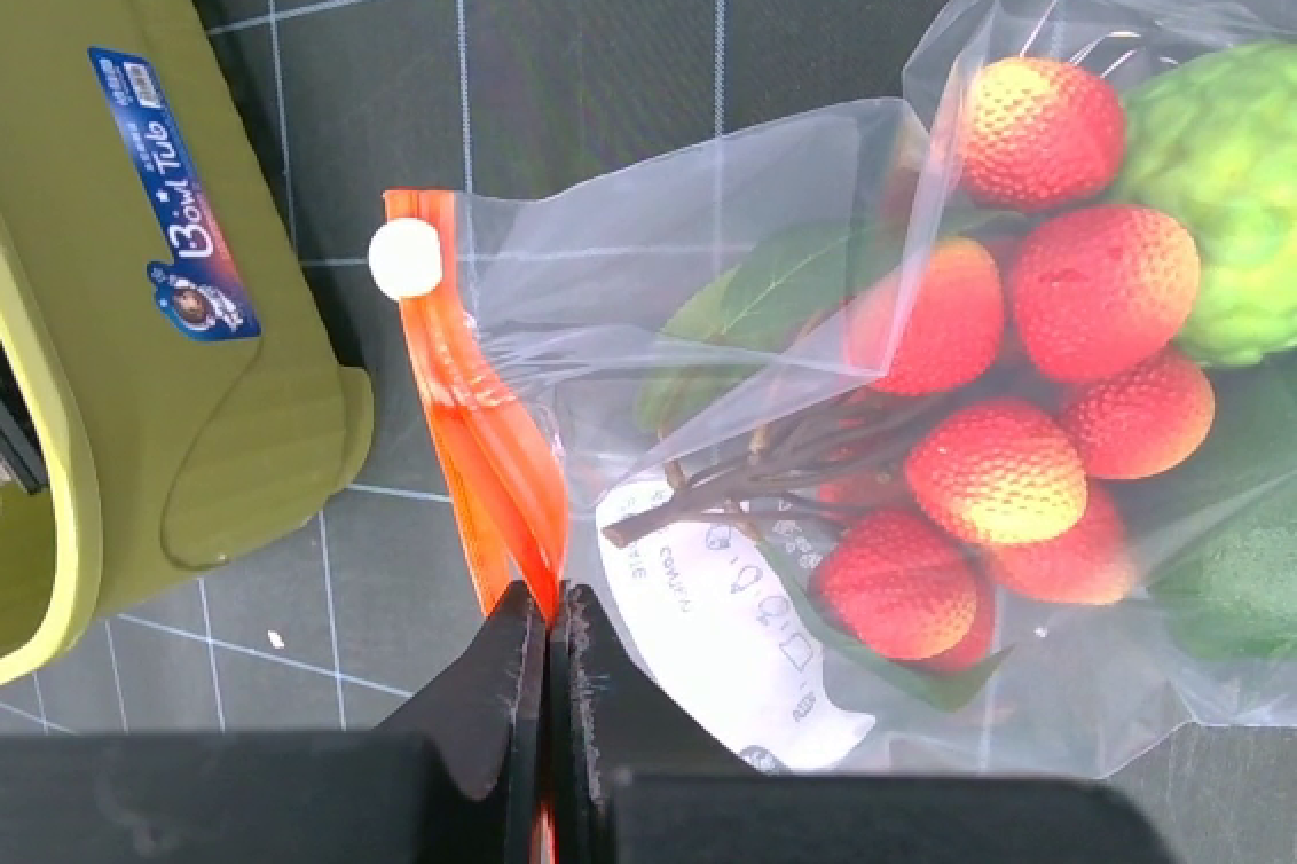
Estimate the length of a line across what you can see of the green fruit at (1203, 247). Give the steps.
Physical size ≈ 8.3 cm
Endpoints: (1203, 56), (1203, 363)
Size in pixels = 363 - 56 = 307 px
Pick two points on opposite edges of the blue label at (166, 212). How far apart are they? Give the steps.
Physical size ≈ 11.9 cm
Endpoints: (98, 47), (218, 339)
Size in pixels = √((218 - 98)² + (339 - 47)²) = 316 px
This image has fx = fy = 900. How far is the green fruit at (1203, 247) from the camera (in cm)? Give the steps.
Distance from the camera = focal length · physical size / size in pixels = 900 · 8.3 / 307 = 24.3 cm
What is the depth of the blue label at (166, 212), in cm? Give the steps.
Distance from the camera = focal length · physical size / size in pixels = 900 · 11.9 / 316 = 33.9 cm
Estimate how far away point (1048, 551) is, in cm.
27.1
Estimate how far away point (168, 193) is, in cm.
34.1
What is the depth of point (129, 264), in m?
0.315
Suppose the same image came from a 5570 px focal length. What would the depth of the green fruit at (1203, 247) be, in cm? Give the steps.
Distance from the camera = focal length · physical size / size in pixels = 5570 · 8.3 / 307 = 150.6 cm
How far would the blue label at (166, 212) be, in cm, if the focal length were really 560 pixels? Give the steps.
Distance from the camera = focal length · physical size / size in pixels = 560 · 11.9 / 316 = 21.1 cm
